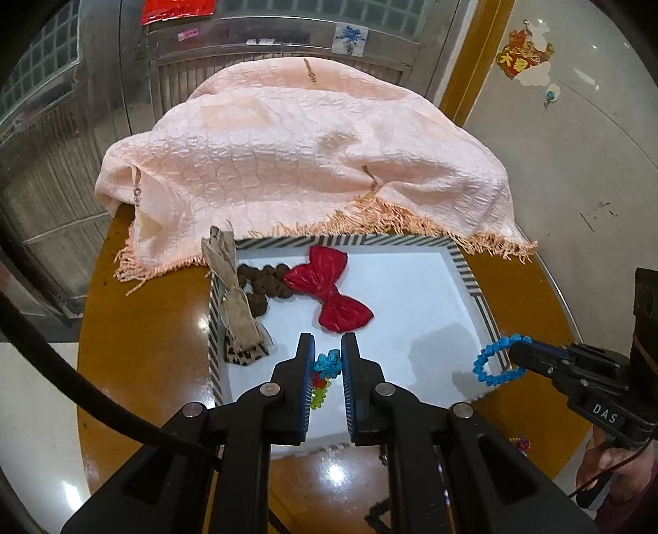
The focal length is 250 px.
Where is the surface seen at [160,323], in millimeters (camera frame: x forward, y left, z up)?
(237, 191, -53)

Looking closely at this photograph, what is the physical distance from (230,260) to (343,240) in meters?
0.140

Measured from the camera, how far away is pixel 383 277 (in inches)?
12.88

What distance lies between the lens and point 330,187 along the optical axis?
1.227 feet

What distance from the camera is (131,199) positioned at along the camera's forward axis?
23.7cm

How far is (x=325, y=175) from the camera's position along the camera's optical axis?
13.51 inches

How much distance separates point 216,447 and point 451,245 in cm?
37.9

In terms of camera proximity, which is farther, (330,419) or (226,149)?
(226,149)

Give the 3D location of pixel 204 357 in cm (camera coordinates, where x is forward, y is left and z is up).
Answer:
(22.9, 13.0, -8.5)

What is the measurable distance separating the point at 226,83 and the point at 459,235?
540 mm

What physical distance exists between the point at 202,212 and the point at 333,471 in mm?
359

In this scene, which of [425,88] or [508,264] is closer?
[508,264]

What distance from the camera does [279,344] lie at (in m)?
0.251

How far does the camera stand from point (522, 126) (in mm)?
406

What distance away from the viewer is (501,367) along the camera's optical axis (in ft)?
0.847

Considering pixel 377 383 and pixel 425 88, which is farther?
pixel 425 88

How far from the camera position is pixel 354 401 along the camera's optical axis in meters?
0.074

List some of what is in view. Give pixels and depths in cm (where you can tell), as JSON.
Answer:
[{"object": "multicoloured bead bracelet", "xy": [324, 372]}, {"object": "red bow", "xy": [329, 288], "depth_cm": 27.8}, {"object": "metal door", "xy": [82, 123]}, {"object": "blue bead bracelet", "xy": [493, 364]}, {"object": "beige leopard-print ribbon", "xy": [234, 296], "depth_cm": 22.6}, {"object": "pink fringed cloth", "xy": [295, 148], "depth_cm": 29.7}]
